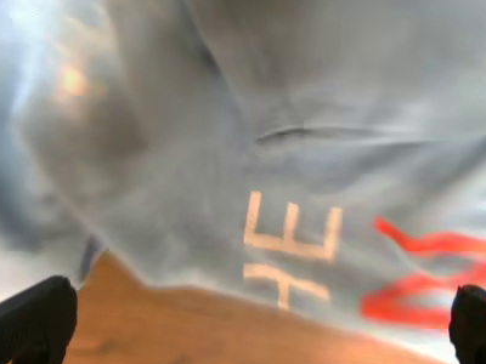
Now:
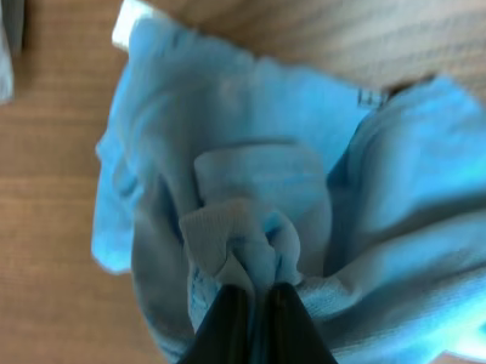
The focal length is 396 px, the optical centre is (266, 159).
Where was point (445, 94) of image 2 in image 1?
out of view
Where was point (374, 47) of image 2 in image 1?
out of view
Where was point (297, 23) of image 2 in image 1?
out of view
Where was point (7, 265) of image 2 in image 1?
out of view
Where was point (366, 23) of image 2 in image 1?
out of view
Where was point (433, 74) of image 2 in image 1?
out of view
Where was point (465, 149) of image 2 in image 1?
out of view
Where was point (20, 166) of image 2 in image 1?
out of view
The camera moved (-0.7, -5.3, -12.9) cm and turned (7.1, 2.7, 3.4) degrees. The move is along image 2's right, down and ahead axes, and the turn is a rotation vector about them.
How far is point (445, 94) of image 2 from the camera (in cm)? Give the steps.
In image 1: out of view, so can't triangulate
Depth by eye ≈ 21.2 cm
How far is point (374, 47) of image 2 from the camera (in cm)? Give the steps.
In image 1: out of view, so can't triangulate
Depth by eye ≈ 21.1 cm
